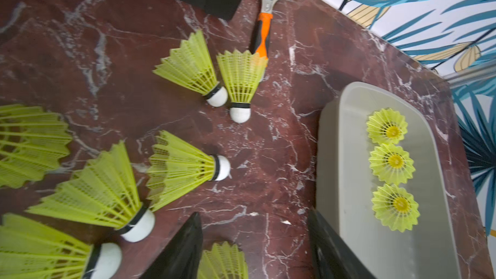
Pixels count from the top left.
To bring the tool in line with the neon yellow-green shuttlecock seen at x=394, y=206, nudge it right.
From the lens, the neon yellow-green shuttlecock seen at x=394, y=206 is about 12.3 inches away.
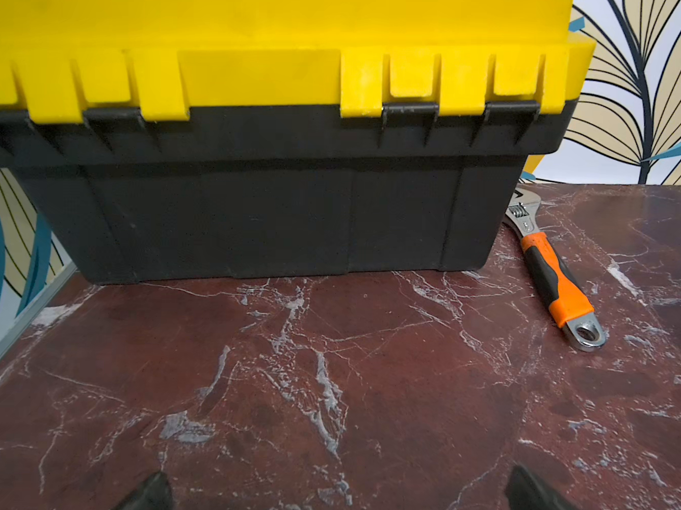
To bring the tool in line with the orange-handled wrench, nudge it right.
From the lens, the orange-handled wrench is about 9.8 inches away.
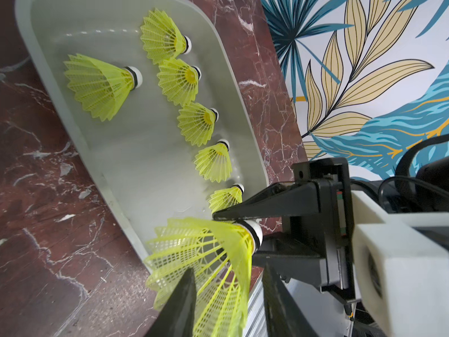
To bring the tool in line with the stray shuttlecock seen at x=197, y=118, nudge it left.
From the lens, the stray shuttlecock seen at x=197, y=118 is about 13.0 inches away.
